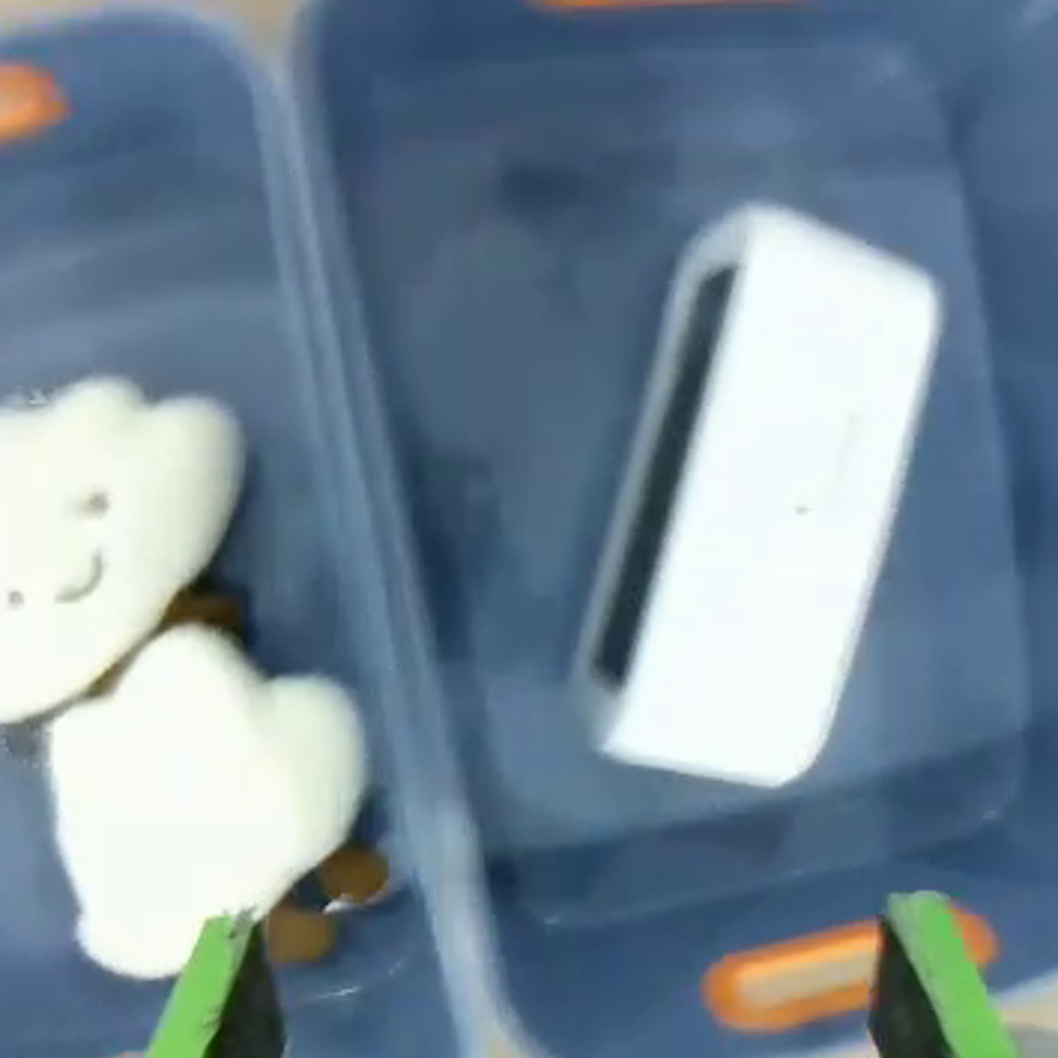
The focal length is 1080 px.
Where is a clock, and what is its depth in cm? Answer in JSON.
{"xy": [775, 521], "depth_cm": 24.3}
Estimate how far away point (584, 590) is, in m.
0.32
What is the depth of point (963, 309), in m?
0.32
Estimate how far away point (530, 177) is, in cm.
29.4
